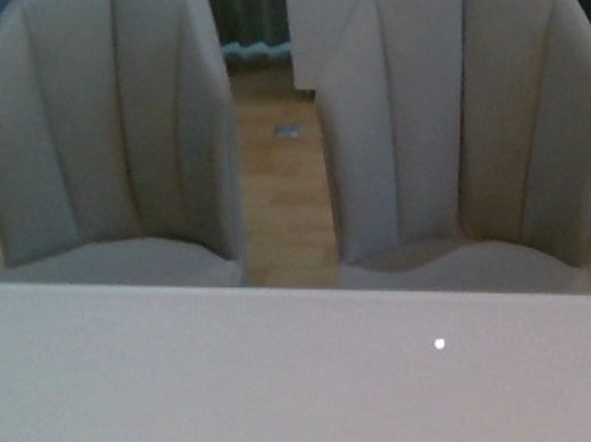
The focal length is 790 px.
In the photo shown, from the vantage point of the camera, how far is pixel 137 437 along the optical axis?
2.083 feet

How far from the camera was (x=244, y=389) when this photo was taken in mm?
677

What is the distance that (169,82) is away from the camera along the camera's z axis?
1.359 metres

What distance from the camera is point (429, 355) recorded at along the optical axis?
2.284 ft

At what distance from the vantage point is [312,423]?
0.631 metres

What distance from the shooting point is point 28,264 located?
1.507 meters

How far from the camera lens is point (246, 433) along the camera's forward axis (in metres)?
0.626

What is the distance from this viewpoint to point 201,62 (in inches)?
52.11
